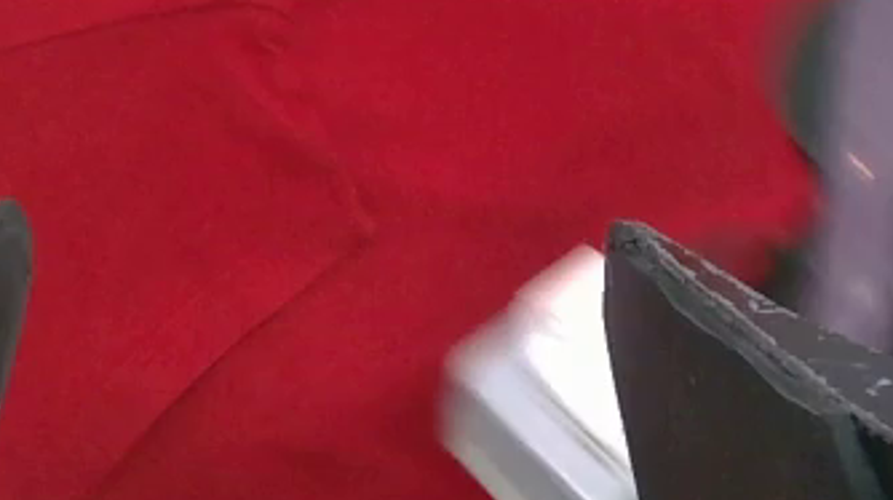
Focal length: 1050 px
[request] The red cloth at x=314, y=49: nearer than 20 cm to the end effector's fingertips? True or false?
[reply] False
